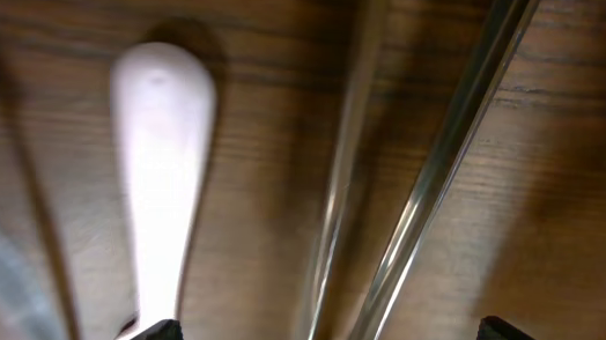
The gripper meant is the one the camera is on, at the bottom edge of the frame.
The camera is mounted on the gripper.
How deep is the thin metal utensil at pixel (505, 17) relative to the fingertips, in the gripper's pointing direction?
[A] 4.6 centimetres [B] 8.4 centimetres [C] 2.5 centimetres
C
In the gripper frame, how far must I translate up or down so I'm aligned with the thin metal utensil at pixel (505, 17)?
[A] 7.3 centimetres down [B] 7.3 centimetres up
B
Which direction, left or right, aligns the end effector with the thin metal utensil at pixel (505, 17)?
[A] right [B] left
A
